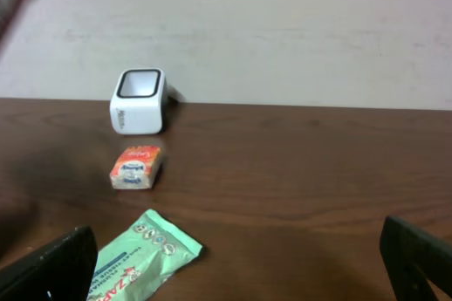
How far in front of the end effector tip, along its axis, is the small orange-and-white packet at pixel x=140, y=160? Roughly 0.251 metres ahead of the tips.
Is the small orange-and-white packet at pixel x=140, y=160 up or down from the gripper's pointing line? In the gripper frame, the vertical direction toward the small orange-and-white packet at pixel x=140, y=160 is down.
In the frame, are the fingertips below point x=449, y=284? No.
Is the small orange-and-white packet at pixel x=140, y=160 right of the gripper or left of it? For the small orange-and-white packet at pixel x=140, y=160, it's left.
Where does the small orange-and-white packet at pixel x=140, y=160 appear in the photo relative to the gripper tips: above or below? In the photo, the small orange-and-white packet at pixel x=140, y=160 is above the gripper tips.
